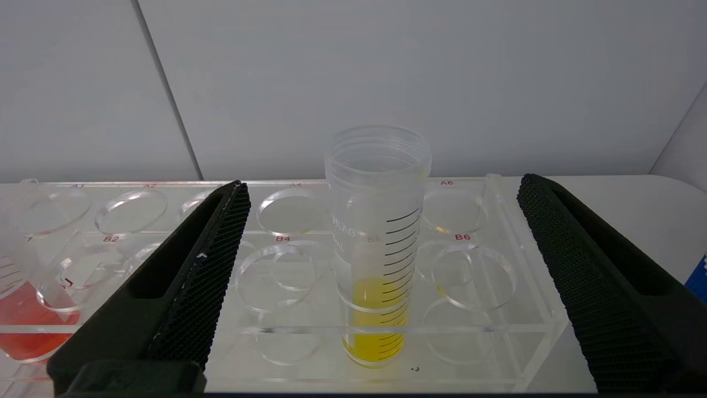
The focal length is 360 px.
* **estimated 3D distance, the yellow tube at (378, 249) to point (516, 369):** 11.8 centimetres
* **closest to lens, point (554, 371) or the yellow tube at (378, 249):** The yellow tube at (378, 249)
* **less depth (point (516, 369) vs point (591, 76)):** Point (516, 369)
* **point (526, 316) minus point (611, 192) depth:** -8.9 centimetres
